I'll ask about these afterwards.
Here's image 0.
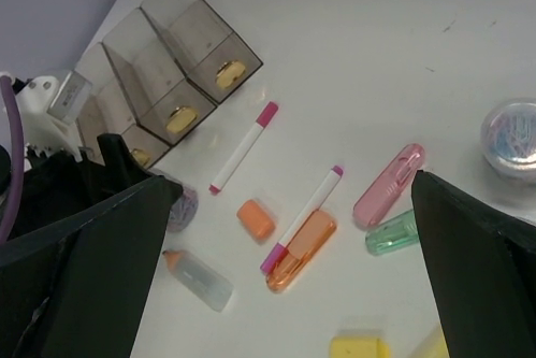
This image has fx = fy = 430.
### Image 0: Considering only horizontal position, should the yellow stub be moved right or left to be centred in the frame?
left

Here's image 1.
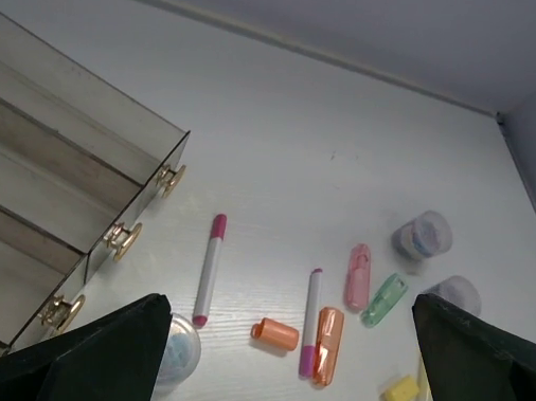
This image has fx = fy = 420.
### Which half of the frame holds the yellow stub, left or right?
right

